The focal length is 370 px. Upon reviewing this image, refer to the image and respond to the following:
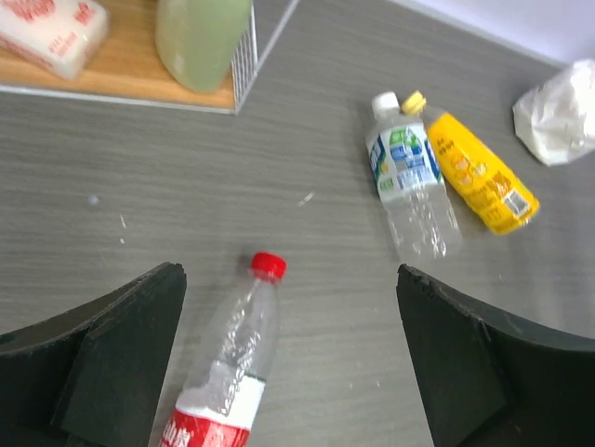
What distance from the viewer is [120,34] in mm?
344

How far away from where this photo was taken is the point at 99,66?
13.00 inches

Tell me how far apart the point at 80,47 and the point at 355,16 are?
0.36 m

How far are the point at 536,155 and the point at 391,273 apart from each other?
36.4 centimetres

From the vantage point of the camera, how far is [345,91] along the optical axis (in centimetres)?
46.4

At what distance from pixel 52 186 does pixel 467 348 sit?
0.34m

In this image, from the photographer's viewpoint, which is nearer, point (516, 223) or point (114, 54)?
point (114, 54)

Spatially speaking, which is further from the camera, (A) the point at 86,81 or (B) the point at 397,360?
(B) the point at 397,360

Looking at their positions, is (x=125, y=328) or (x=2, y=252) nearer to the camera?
(x=125, y=328)

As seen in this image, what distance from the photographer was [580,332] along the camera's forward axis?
21.93 inches

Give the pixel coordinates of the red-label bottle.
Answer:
[228, 373]

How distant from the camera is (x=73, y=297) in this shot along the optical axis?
294 millimetres

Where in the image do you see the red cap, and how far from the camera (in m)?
[269, 264], 0.330 m

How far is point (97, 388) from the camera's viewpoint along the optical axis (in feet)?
0.28

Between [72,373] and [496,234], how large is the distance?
0.56 meters

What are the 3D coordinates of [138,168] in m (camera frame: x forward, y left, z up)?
(0.337, 0.149, 0.053)

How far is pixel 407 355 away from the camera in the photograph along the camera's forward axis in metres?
0.41

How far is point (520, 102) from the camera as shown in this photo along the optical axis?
0.59m

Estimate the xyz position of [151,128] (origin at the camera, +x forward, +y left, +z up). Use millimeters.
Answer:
(350, 142, 93)
